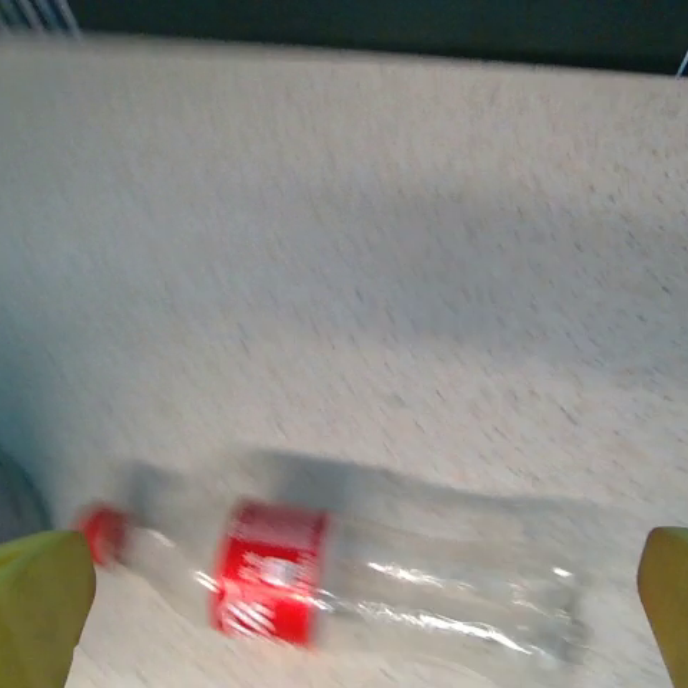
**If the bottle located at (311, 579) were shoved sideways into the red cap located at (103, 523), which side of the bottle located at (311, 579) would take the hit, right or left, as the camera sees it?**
Left

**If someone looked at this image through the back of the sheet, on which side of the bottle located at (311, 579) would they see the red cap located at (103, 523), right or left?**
Right

